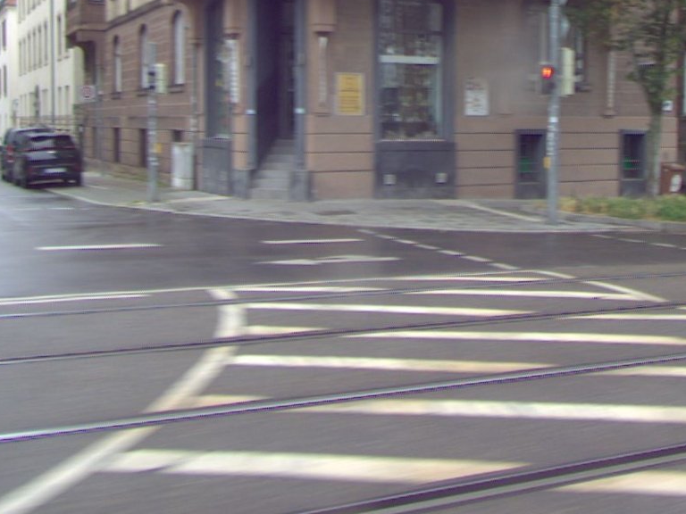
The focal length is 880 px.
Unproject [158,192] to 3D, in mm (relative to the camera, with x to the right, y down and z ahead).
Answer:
(-3907, -1323, 18533)

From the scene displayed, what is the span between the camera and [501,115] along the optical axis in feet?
67.4

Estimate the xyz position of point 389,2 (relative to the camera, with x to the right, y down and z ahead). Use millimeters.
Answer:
(1236, -6630, 23306)

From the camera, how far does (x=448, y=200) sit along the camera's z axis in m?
17.9

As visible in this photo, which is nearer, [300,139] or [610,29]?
[300,139]

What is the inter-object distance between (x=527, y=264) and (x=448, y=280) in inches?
69.5

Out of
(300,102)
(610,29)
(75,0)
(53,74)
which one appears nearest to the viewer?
(300,102)

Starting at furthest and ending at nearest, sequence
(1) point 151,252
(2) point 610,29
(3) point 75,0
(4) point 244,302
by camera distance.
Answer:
(3) point 75,0 > (2) point 610,29 > (1) point 151,252 > (4) point 244,302

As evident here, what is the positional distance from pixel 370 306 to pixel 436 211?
8983mm

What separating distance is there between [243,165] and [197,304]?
37.1 feet

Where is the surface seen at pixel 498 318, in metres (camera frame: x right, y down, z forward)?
(1.28, 0.48, 7.37)

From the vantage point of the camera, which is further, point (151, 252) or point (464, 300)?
point (151, 252)

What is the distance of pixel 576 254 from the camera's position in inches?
455

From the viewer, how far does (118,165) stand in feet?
97.3

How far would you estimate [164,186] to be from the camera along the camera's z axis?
19769 millimetres

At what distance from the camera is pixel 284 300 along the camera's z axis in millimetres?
7813

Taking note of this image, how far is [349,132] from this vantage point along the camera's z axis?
18839mm

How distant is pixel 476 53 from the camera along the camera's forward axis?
20027 mm

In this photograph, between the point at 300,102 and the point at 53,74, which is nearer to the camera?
the point at 300,102

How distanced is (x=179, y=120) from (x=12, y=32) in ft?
142

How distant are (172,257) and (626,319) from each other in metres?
5.32

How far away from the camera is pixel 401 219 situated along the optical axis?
15360 mm

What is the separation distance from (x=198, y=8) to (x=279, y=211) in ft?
23.9
